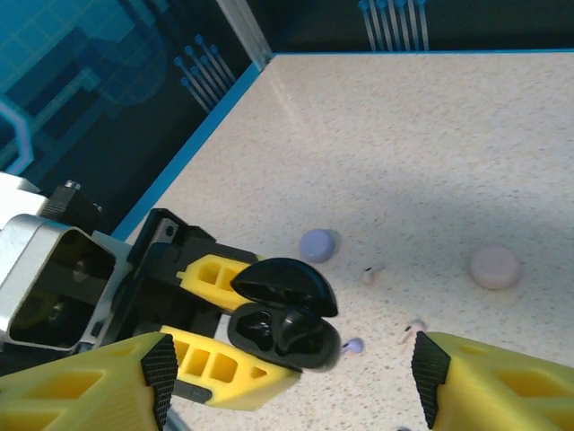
<question>After mirroring the image left-to-right, would the lilac round disc @ 317,242 sit to the right or left of the pale pink round disc @ 495,268?</question>
<answer>Right</answer>
<question>In a mirror-image copy of the picture, is the lilac round disc @ 317,242 farther left than the pale pink round disc @ 495,268?</question>
<answer>No</answer>
